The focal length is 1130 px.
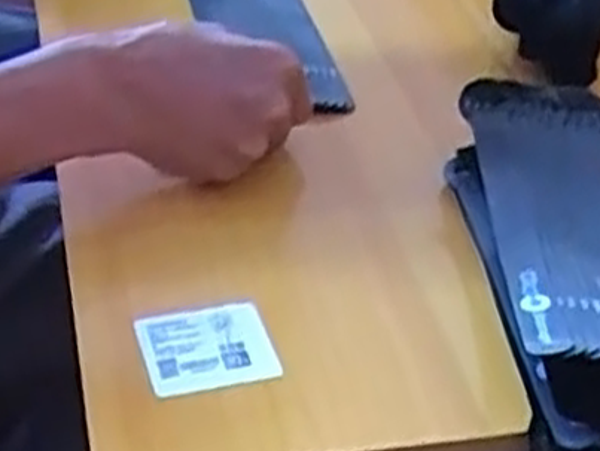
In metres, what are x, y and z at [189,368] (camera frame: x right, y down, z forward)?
(-0.051, 0.065, 0.517)

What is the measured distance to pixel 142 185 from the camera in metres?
0.605

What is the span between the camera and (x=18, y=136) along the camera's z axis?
53.4 cm

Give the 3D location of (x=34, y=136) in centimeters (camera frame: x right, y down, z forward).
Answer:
(-12.8, -4.3, 54.0)

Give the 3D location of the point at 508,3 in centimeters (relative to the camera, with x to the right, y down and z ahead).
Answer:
(13.4, -14.4, 74.4)

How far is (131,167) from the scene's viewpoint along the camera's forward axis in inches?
23.26

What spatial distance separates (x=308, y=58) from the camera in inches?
29.20

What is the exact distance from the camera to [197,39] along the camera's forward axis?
60.0cm

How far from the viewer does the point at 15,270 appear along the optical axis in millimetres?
672

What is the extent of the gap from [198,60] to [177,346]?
0.507ft

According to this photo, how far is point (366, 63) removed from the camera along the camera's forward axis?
2.884 ft

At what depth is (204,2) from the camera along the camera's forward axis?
0.828 m

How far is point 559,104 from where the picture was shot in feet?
2.035
